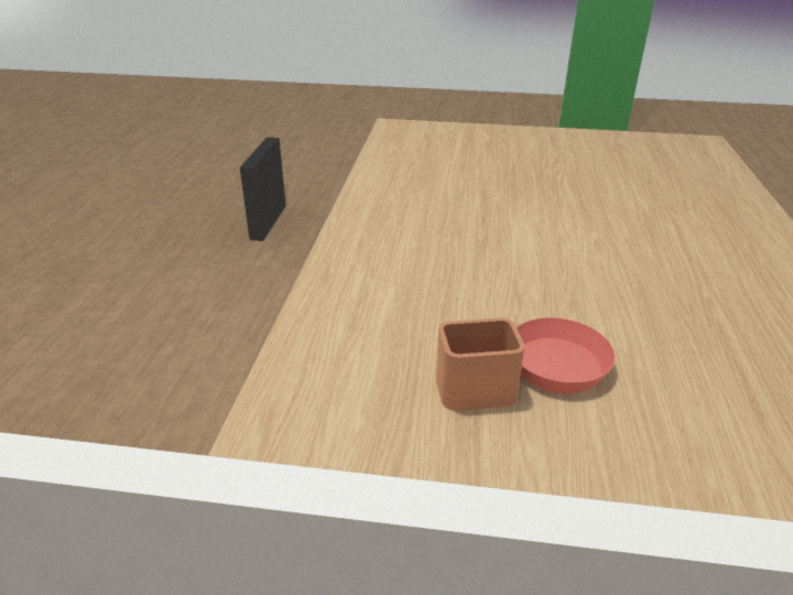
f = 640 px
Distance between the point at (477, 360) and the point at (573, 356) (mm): 207
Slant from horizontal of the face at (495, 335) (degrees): 90
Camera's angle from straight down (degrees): 56
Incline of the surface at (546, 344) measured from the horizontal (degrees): 1
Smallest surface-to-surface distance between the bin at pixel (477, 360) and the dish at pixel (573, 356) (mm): 5
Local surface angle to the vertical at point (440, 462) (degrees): 90
